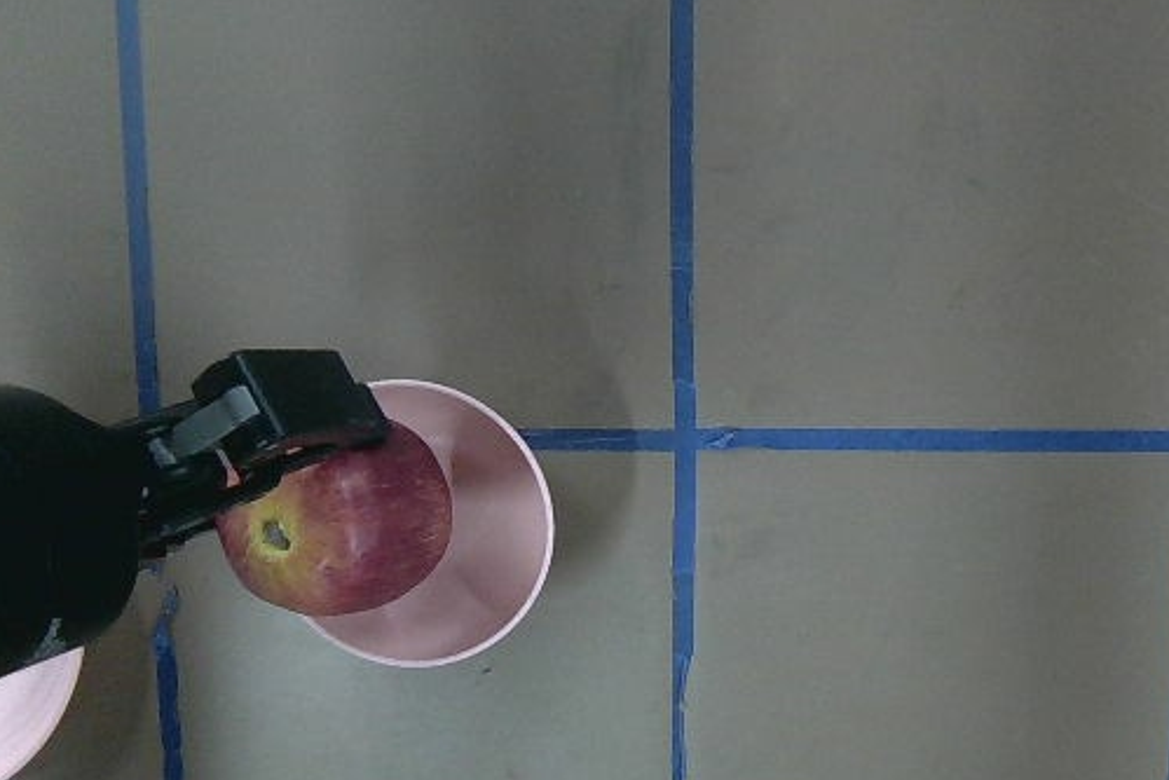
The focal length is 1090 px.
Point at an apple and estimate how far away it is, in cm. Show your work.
Position in the image: (350, 530)
Endpoints: (245, 585), (446, 484)
Span in the image = √((446 − 245)² + (585 − 484)²) = 225 px
Actual span ≈ 8.2 cm
Depth = focal length × actual span / span in the image = 1090 × 8.2 / 225 = 39.7 cm
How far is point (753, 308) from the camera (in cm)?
49.0
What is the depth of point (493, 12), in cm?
47.1
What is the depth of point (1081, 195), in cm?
48.3
